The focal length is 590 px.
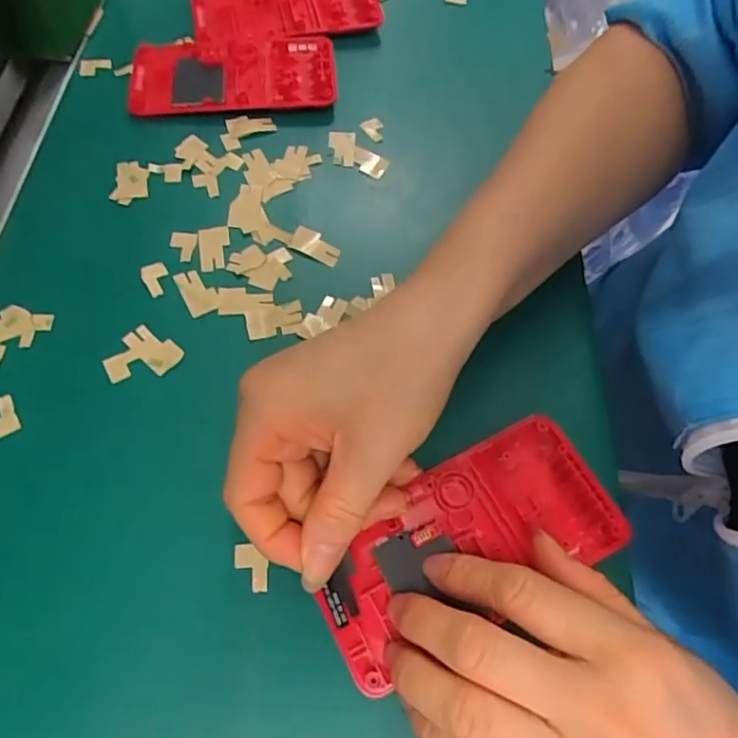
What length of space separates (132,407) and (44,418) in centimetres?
3.7

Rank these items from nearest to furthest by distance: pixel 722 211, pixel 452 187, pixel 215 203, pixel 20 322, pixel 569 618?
1. pixel 569 618
2. pixel 722 211
3. pixel 20 322
4. pixel 215 203
5. pixel 452 187

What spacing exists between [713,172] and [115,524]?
0.292 m

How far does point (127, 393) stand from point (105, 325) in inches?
1.53

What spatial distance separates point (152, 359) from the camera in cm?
27.3

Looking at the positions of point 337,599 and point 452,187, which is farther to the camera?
point 452,187

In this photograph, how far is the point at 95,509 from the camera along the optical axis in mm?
252

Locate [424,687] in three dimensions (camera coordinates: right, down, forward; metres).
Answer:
(0.017, 0.100, 0.189)

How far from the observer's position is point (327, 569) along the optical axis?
210mm

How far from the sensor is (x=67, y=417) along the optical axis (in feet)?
0.849

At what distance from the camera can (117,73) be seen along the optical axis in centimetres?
36.3

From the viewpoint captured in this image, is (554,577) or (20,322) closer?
(554,577)

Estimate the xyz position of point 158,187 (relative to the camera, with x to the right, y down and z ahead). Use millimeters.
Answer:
(-117, -100, 322)

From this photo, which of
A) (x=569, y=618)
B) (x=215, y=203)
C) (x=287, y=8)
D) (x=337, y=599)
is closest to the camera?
(x=569, y=618)

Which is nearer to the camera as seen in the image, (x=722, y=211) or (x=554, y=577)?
(x=554, y=577)

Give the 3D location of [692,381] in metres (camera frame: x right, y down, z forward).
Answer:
(0.112, 0.004, 0.206)

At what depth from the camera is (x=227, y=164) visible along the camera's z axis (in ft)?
1.084

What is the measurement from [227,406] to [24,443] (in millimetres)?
87

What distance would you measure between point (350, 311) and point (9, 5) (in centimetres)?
26.3

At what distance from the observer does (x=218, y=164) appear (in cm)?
33.0

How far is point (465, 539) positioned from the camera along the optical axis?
236 millimetres

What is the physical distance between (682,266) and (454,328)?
11.4cm

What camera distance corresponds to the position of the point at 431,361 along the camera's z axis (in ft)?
0.681
